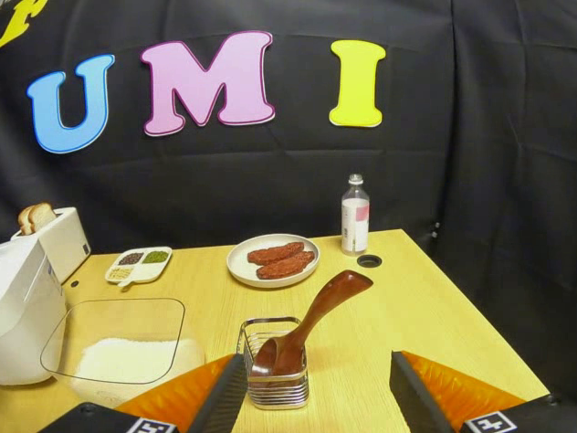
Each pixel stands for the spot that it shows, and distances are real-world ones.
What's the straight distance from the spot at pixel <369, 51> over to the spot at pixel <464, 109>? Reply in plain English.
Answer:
About 36.9 cm apart.
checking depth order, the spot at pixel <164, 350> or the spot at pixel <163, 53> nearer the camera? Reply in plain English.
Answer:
The spot at pixel <164, 350>.
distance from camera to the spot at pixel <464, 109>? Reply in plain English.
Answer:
I'd estimate 76.6 cm.
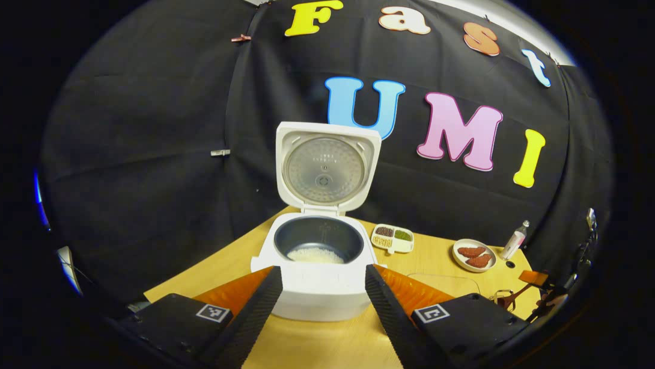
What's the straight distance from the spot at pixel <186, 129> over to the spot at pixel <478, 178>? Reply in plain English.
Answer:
About 124.0 cm apart.
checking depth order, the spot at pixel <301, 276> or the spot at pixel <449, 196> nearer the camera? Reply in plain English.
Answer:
The spot at pixel <301, 276>.
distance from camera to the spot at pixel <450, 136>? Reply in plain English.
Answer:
I'd estimate 62.1 cm.
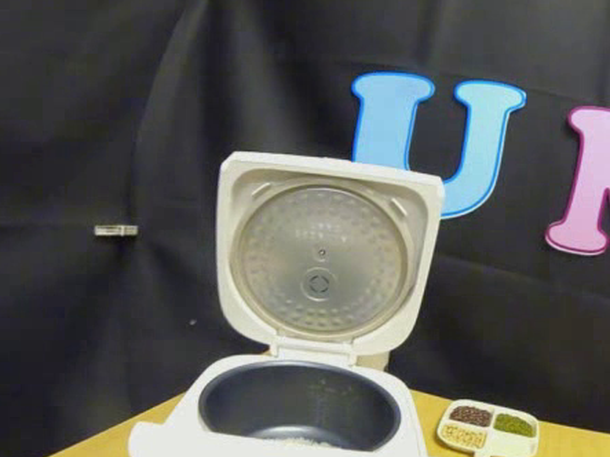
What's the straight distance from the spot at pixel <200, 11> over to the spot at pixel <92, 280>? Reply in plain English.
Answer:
About 74.2 cm apart.
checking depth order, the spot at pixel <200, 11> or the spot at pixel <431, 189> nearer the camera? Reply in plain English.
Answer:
The spot at pixel <431, 189>.
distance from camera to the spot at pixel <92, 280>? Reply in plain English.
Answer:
I'd estimate 91.0 cm.
